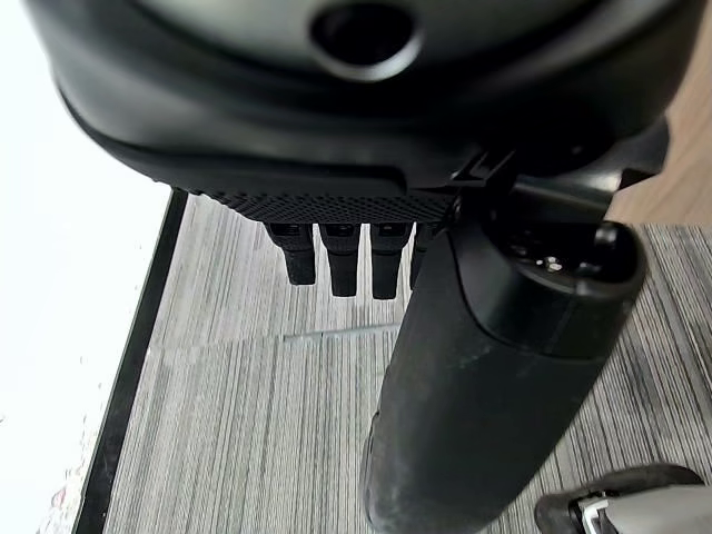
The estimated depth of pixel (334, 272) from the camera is 17.5 cm.
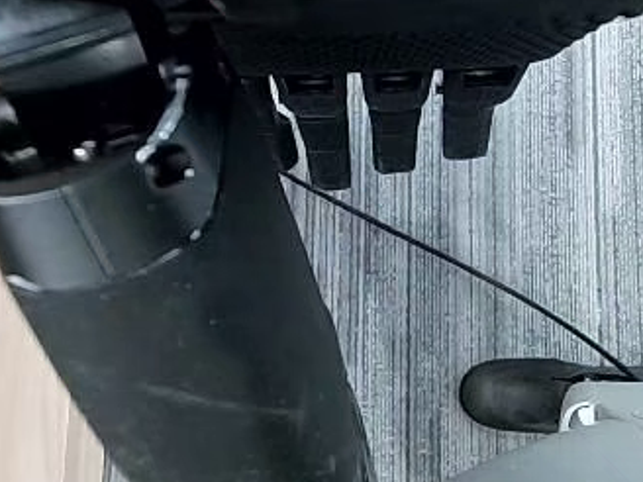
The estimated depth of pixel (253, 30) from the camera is 6.0 cm.
